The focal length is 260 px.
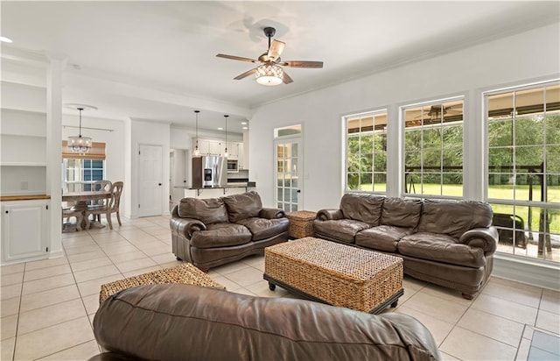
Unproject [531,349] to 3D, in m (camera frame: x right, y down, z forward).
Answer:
(1.81, 1.21, 1.88)

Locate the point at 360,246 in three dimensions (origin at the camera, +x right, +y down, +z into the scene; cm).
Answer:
(107, 87, 346)

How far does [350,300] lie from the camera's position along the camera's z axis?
2.09 meters

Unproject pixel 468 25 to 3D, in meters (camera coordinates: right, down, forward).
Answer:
(2.22, -1.82, 3.09)

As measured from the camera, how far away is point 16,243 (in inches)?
140

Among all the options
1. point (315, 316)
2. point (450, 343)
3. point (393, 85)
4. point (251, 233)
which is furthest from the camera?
point (393, 85)

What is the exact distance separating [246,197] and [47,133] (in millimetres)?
3054

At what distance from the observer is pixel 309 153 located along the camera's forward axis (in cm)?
546

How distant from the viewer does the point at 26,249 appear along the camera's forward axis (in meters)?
3.62

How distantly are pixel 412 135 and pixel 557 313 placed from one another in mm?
2673

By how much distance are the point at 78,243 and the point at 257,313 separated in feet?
17.3

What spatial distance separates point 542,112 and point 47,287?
19.7 ft

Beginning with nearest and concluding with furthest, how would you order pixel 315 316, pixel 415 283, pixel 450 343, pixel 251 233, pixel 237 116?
pixel 315 316 < pixel 450 343 < pixel 415 283 < pixel 251 233 < pixel 237 116

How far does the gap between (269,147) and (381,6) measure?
13.2 ft

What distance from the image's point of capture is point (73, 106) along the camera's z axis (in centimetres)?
575

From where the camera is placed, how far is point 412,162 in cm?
418

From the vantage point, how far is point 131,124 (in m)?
6.96

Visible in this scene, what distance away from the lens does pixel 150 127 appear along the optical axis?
7.29 m

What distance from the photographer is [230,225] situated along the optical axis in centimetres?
372

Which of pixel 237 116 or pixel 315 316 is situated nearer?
pixel 315 316

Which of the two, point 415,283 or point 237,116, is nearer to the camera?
point 415,283

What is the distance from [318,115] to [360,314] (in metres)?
4.94

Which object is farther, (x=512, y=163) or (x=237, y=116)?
(x=237, y=116)
